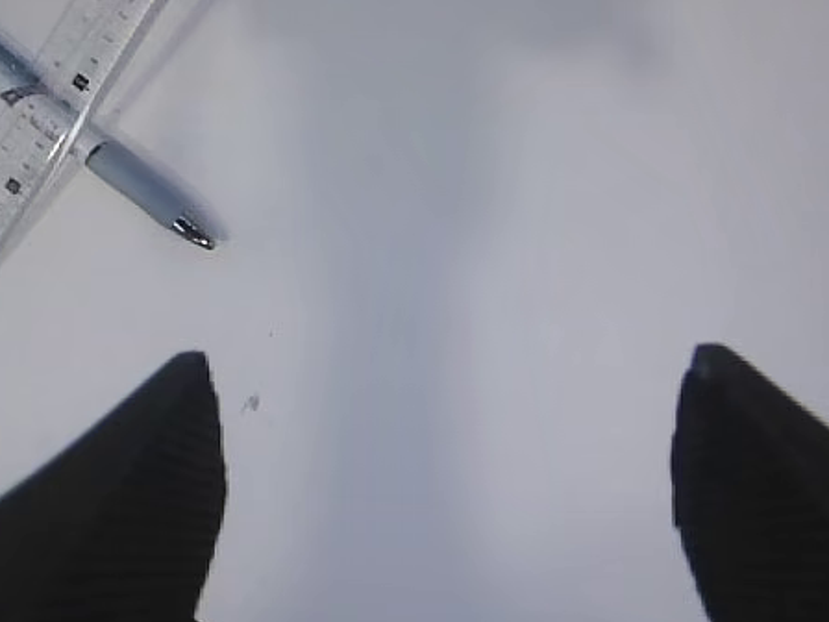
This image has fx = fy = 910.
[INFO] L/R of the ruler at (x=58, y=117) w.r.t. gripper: left
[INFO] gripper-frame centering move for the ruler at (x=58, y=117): 0.135 m to the left; 0.043 m down
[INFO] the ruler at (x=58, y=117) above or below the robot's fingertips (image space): above
